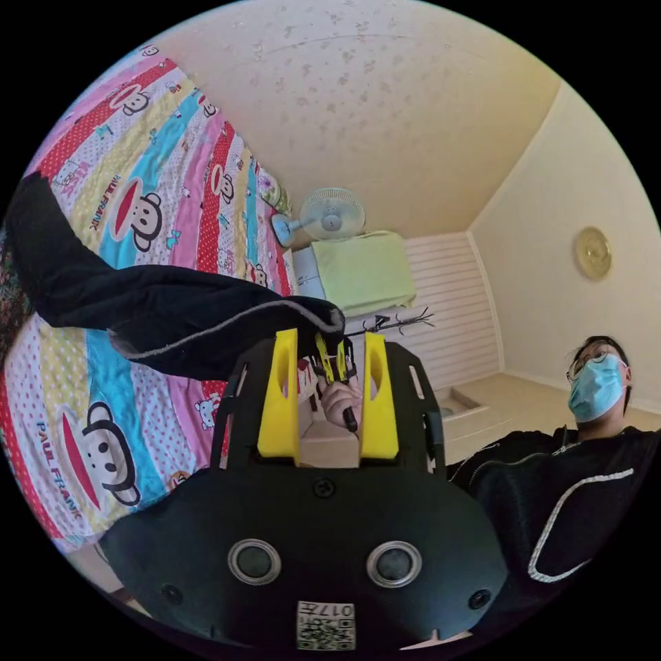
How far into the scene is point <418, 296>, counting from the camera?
2.717 m

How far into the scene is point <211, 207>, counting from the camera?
0.625 m

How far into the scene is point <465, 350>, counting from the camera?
2.661 m

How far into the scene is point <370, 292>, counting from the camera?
2.382 m

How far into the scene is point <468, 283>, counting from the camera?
2.634 m

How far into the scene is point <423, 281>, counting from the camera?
2.709 m

